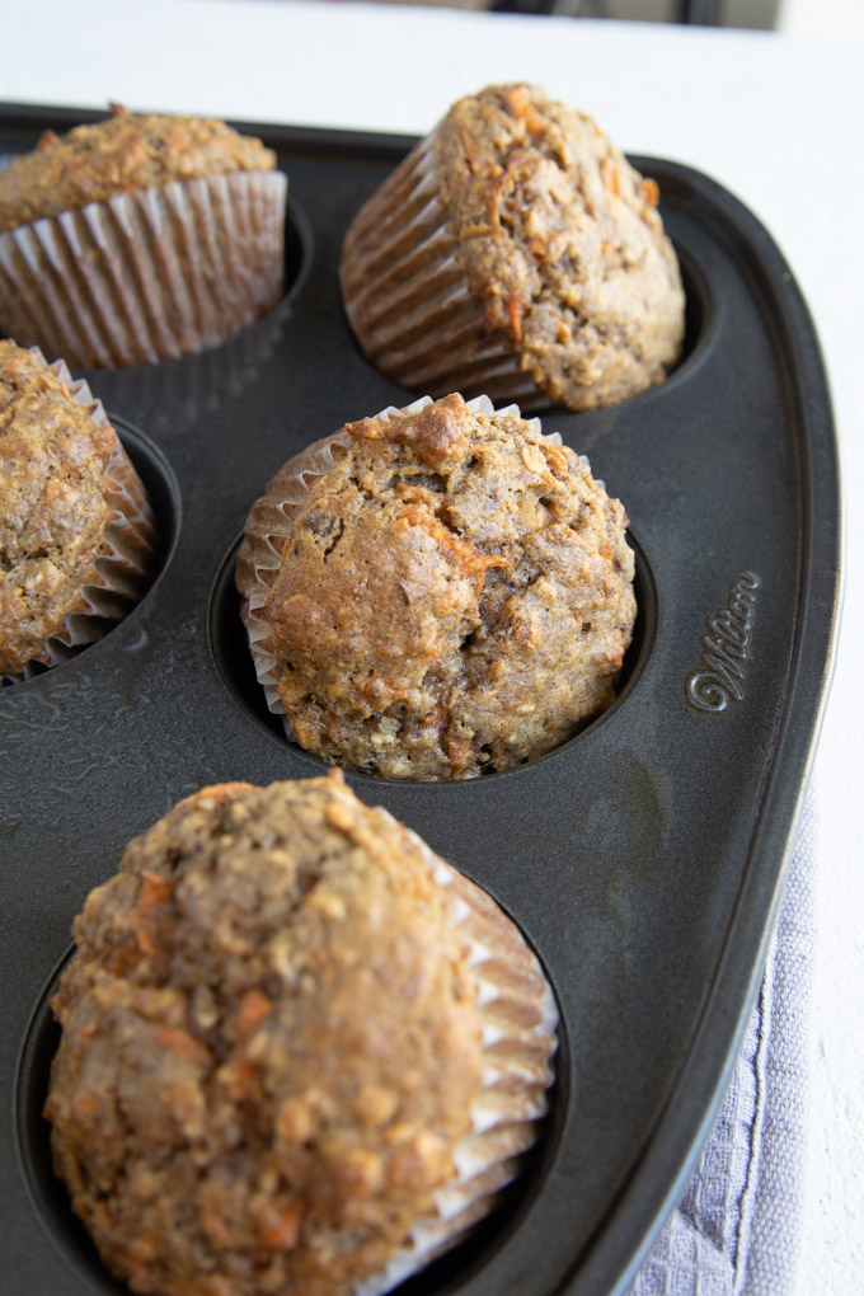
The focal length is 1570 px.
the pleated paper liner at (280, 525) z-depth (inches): 11
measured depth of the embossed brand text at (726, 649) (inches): 11
